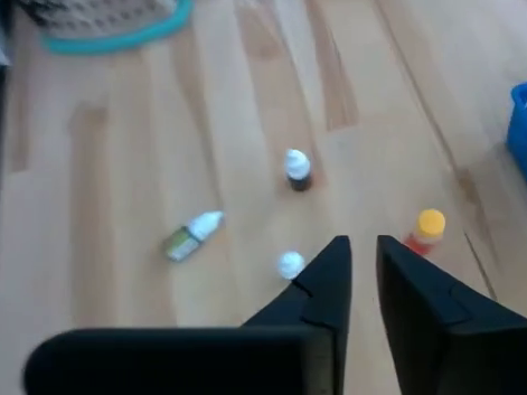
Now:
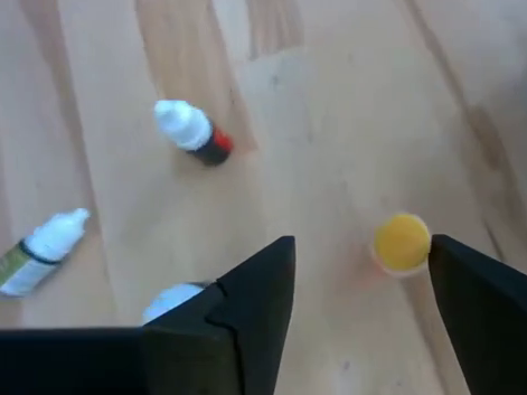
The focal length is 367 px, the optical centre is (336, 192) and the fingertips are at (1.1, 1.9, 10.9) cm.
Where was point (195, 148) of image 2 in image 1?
[300, 178]
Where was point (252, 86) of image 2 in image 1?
[326, 147]
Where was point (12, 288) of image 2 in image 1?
[178, 254]
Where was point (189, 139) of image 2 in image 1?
[300, 172]
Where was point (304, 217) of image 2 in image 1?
[358, 223]
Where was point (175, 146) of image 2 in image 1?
[285, 176]
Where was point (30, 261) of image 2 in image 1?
[190, 239]
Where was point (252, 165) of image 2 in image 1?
[325, 192]
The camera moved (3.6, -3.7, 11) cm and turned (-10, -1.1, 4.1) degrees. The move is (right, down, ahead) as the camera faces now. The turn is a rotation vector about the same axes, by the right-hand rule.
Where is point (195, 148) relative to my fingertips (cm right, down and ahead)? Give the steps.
Same point in image 1: (300, 178)
Lens distortion: small
With the camera's turn undone = (300, 178) rotated by (10, 1.1, -4.1) degrees = (303, 115)
Disparity in x = 303 − 195 = 108 px
Pixels from centre = 303 − 336 = -33 px
Depth = (focal length × move right − pixels from centre × move ahead) / disparity = (367 × 3.6 − (-33) × 11) / 108 = (1321.2 − (-363)) / 108 = 1684.2 / 108 = 15.6 cm
Right of the camera = (x − centre x) × depth / focal length = (195 − 336) × 15.6 / 367 = -6.0 cm
Down from the camera = (y − centre y) × depth / focal length = (148 − 192) × 15.6 / 367 = -1.9 cm
From the fingertips = (right, down, depth) − fingertips = (-6.0, -1.9, 15.6) − (1.1, 1.9, 10.9) = (-7.1, -3.8, 4.7) cm
Is that point where the fingertips would close? no
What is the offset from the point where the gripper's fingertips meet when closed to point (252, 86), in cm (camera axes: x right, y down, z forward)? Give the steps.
Same point in image 1: (326, 147)
Lens distortion: small
With the camera's turn undone = (326, 147) rotated by (10, 1.1, -4.1) degrees = (327, 81)
Disparity in x = 327 − 252 = 75 px
Pixels from centre = 327 − 336 = -9 px
Depth = (focal length × move right − pixels from centre × move ahead) / disparity = (367 × 3.6 − (-9) × 11) / 75 = (1321.2 − (-99)) / 75 = 1420.2 / 75 = 18.9 cm
Right of the camera = (x − centre x) × depth / focal length = (252 − 336) × 18.9 / 367 = -4.3 cm
Down from the camera = (y − centre y) × depth / focal length = (86 − 192) × 18.9 / 367 = -5.5 cm
From the fingertips = (right, down, depth) − fingertips = (-4.3, -5.5, 18.9) − (1.1, 1.9, 10.9) = (-5.4, -7.4, 8.0) cm
Is that point where the fingertips would close? no
